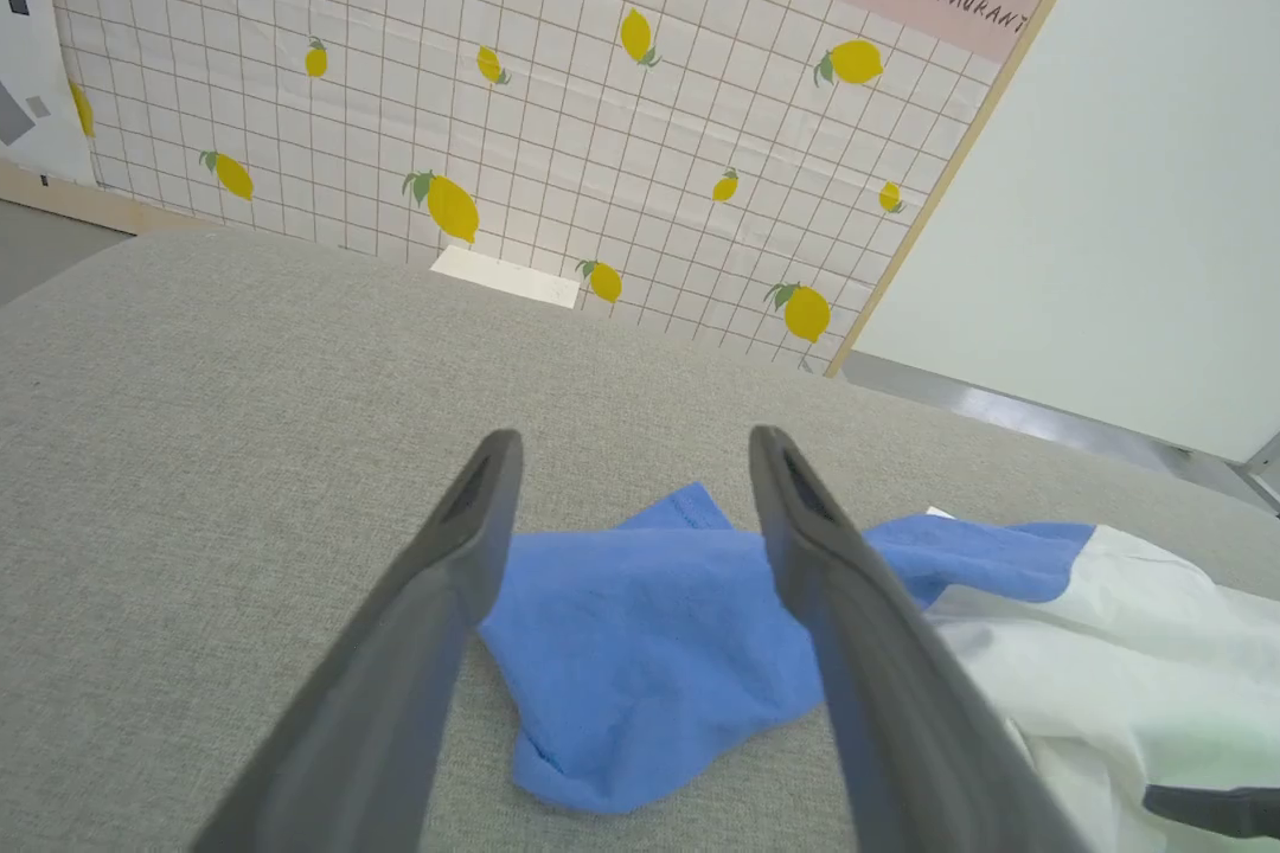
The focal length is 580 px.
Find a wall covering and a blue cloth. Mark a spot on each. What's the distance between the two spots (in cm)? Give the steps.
Wall covering: at (680, 149), depth ≈ 80.2 cm
Blue cloth: at (648, 643), depth ≈ 20.0 cm
Difference across the image ≈ 44.7 cm
Depth difference = 80.2 - 20.0 = 60.2 cm
Straight-line distance = √(difference across the image² + depth difference²) = √(44.7² + 60.2²) = 75.0 cm
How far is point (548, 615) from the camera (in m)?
0.20
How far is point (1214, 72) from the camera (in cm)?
81.6
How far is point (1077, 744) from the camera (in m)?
0.20
